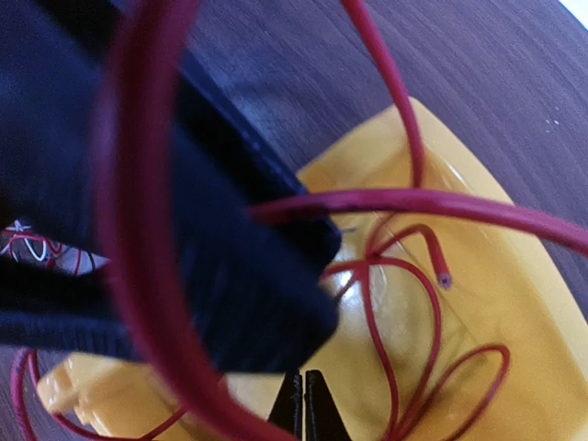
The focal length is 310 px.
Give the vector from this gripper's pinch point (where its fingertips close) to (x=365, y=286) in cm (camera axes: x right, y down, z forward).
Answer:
(2.9, -2.3, 4.7)

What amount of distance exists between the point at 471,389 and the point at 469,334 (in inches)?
1.17

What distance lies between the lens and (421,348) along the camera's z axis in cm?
13.2

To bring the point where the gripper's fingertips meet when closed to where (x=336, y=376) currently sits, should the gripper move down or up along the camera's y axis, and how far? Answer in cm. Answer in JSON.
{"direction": "down", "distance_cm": 1.8}

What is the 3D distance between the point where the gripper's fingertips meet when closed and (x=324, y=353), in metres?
0.043

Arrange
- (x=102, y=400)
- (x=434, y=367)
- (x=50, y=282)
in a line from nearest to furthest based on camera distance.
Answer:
(x=50, y=282) → (x=102, y=400) → (x=434, y=367)

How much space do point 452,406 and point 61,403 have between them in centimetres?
16.6

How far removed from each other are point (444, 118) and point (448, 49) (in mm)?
54

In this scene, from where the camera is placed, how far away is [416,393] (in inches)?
5.03

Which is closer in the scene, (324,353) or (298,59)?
(324,353)

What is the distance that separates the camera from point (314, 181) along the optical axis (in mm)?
67

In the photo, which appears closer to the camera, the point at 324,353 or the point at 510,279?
the point at 510,279

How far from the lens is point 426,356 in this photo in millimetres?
131

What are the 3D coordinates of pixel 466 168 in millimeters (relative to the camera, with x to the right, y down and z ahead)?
(39, -12, 64)

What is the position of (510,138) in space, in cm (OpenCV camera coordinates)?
(12.1, -4.6, 14.6)

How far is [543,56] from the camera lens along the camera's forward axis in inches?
6.08

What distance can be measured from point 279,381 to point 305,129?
0.406 feet

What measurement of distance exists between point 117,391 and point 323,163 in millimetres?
133

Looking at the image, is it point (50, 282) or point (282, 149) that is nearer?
point (50, 282)

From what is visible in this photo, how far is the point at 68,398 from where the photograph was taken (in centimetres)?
6.3

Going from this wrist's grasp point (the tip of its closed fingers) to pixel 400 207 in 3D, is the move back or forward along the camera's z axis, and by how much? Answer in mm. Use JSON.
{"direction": "back", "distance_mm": 40}

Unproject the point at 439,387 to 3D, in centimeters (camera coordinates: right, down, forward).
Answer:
(7.0, 8.3, 12.8)

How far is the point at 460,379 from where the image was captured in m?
0.127

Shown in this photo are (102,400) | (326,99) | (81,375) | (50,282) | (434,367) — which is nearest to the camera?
(50,282)

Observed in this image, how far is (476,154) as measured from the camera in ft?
0.477

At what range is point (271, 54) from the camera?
164 mm

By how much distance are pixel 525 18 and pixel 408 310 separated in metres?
0.235
